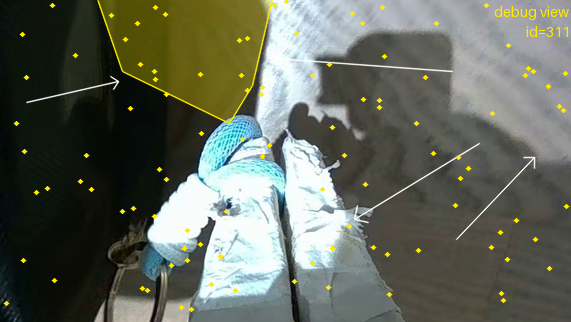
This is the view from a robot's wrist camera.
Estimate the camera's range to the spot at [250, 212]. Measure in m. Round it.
0.09 m.
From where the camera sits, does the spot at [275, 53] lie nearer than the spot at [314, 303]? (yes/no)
No.
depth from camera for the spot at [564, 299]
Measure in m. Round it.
0.25 m.
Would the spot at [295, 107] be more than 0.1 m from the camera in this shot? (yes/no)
Yes.
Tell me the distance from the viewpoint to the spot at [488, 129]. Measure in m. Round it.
0.23 m.
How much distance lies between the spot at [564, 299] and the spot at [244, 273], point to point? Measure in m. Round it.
0.25 m.
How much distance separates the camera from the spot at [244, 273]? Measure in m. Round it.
0.08 m.
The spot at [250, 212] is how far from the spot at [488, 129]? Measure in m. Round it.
0.18 m.
